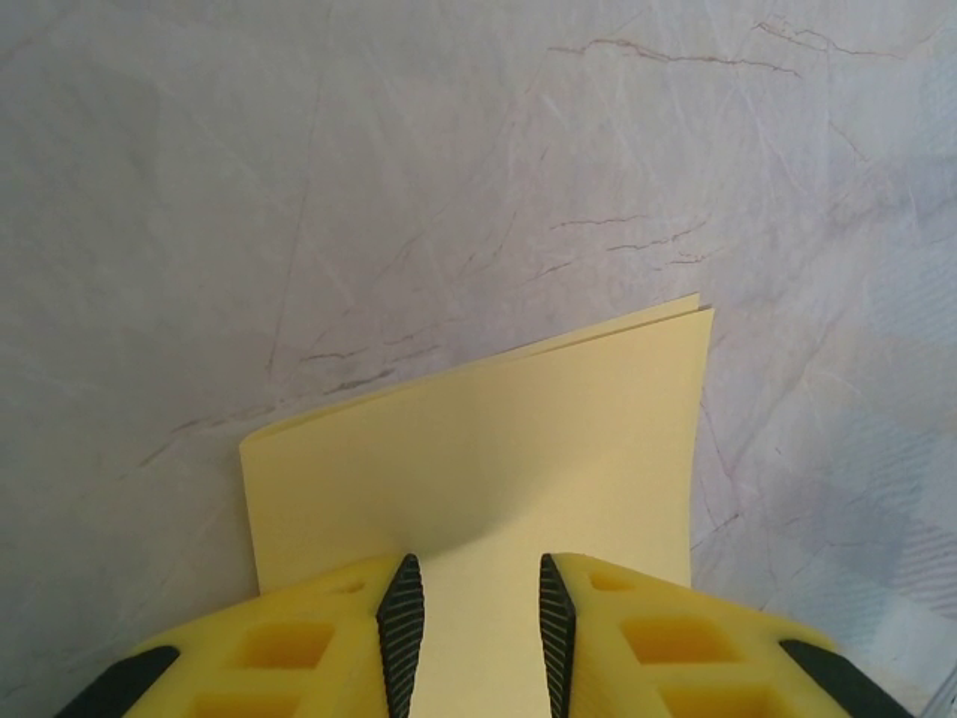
Q1. Work out how far left or right the paper seen at (519, 455) is from the claw. Report lengths in inches. Use a full sentence.
A1. To line the gripper up with the paper seen at (519, 455), it needs to move 0.3 inches right.

Q2. If the hand keeps moving straight where it points, how far until the fingertips are level with the paper seen at (519, 455), in inches? Use a full sentence.
A2. The paper seen at (519, 455) lies ahead of the gripper tips, along the gripper axis, by 0.6 inches.

Q3. Relative to the claw's center line in the wrist camera, how far up or down is the paper seen at (519, 455), in inches? Use a full sentence.
A3. In the eye-in-hand camera, the up/down gap between the gripper's aim and the paper seen at (519, 455) is 0.5 inches up.

